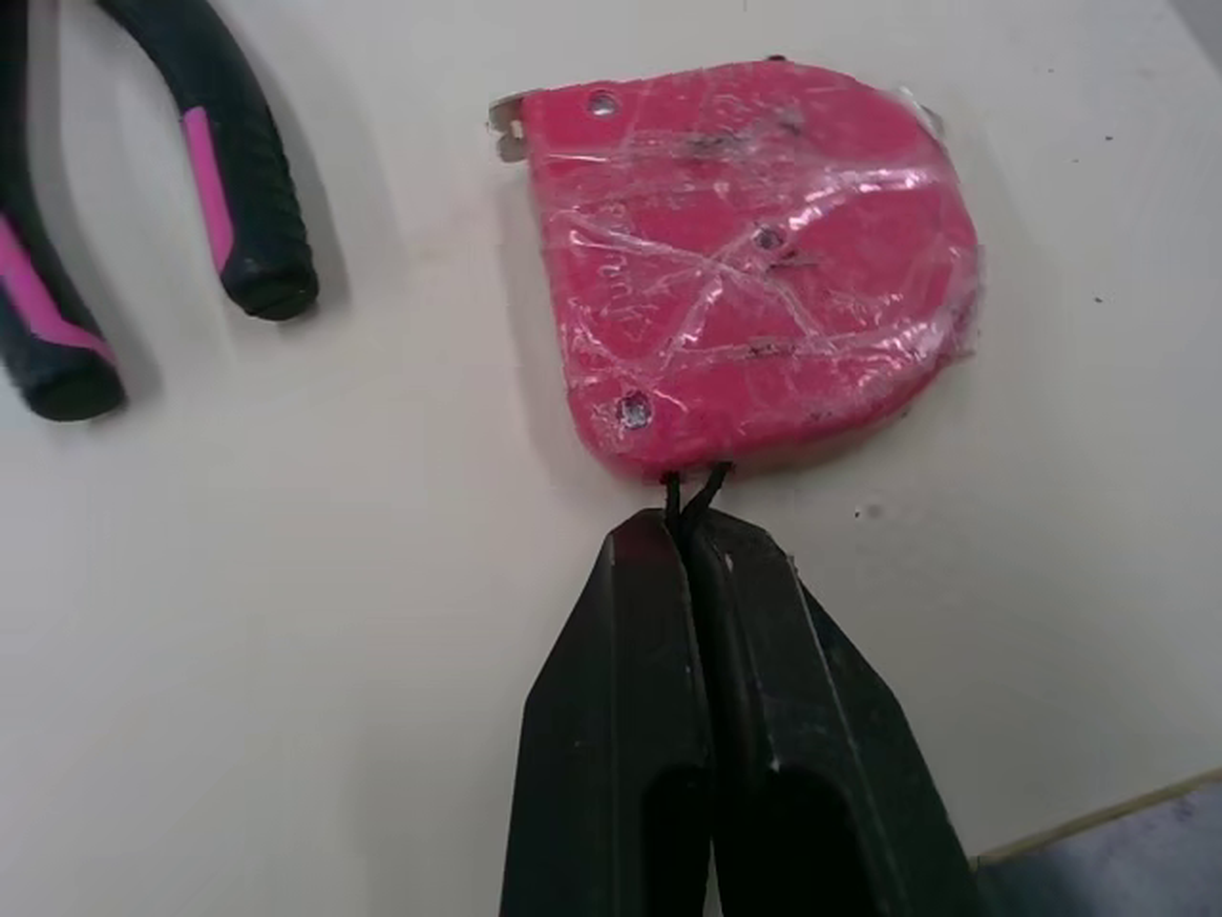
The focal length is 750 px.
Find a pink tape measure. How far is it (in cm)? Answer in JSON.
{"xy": [760, 253], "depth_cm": 9.9}
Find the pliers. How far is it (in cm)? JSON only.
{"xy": [58, 354], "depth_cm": 10.4}
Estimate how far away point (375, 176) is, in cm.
12.2
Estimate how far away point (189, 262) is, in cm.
11.9
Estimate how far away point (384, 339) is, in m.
0.114
